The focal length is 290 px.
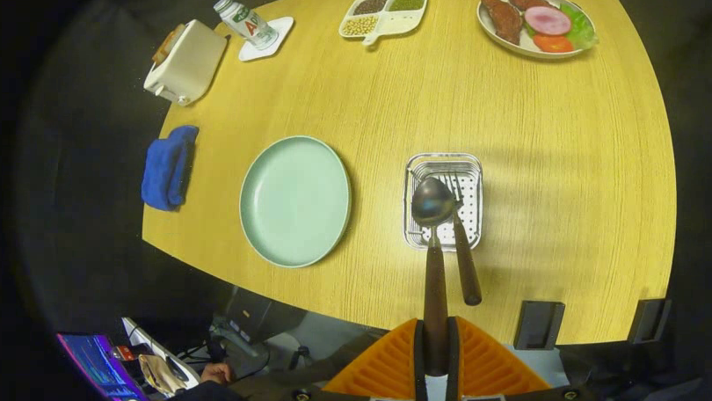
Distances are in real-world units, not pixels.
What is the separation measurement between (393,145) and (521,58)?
0.255 m

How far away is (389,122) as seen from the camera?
0.403m

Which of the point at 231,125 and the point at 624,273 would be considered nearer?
the point at 624,273

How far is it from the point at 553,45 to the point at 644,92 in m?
0.173

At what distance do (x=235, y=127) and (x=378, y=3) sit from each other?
0.399 m

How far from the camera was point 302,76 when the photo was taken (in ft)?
1.623

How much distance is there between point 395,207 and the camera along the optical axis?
1.241ft

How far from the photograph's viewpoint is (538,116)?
315mm

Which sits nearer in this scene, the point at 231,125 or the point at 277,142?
the point at 277,142

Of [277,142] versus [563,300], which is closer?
[563,300]

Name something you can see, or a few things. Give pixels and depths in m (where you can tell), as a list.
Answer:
- fork [463,250]
- spoon [433,233]
- white toaster [185,61]
- wire cutlery holder [443,164]
- pale green plate [295,200]: 0.441 m
- wooden table [546,145]: 0.306 m

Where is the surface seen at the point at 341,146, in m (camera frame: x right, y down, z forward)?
(-0.024, -0.093, 0.430)

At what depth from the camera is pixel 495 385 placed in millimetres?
66

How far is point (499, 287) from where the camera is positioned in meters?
0.304

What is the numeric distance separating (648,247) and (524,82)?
32.2 centimetres

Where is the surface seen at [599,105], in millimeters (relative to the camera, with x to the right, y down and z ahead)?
(328, -163, 276)

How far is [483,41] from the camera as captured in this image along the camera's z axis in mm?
364

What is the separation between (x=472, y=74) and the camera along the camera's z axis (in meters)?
0.363
